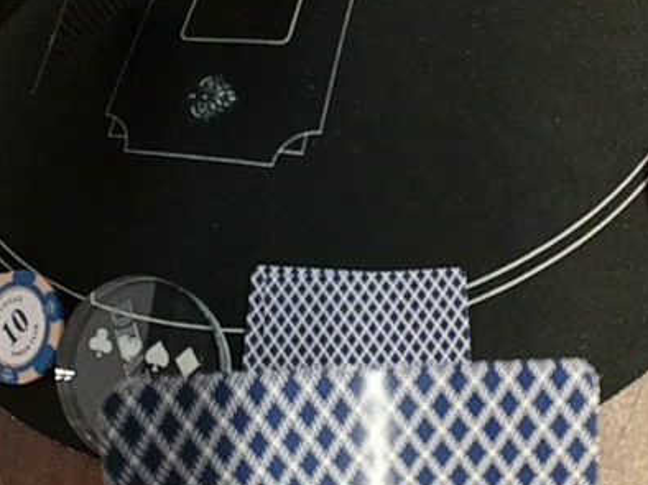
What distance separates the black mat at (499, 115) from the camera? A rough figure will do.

18 cm.

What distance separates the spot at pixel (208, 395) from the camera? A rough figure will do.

5 cm.

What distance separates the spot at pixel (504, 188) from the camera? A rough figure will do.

17 cm.

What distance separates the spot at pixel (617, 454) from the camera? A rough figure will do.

15 cm.

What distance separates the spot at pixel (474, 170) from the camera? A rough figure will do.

17 cm.

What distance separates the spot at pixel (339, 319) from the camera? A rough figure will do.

17 cm.

